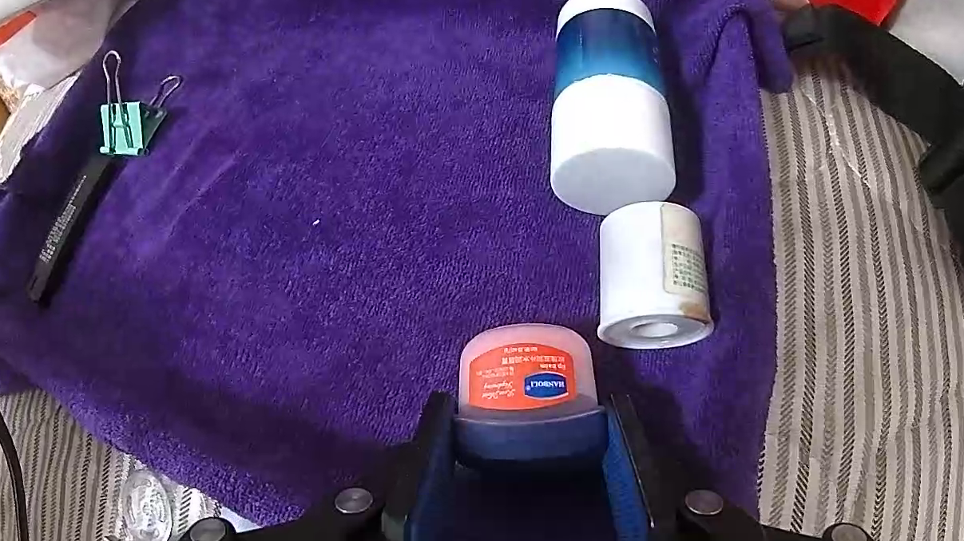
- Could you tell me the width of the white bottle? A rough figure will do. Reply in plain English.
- The white bottle is approximately 1 inch in width.
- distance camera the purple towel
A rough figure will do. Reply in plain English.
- The estimated depth of the purple towel from the camera is 6 inches.
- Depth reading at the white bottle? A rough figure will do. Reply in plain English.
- From where the picture was taken, the white bottle is about 4 inches away.
